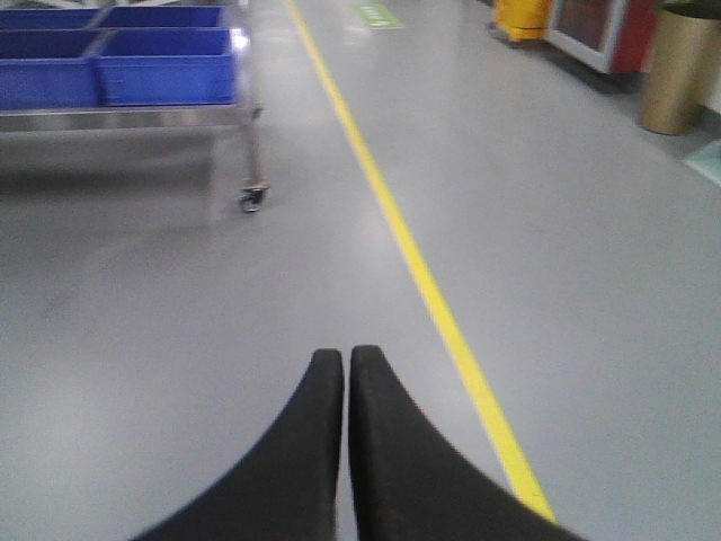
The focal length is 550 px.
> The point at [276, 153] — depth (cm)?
236.3 centimetres
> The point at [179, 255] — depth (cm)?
177.2 centimetres
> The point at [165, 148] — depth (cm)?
238.2 centimetres
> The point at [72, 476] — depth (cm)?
115.4 centimetres
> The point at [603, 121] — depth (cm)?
273.3 centimetres
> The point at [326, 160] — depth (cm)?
232.5 centimetres
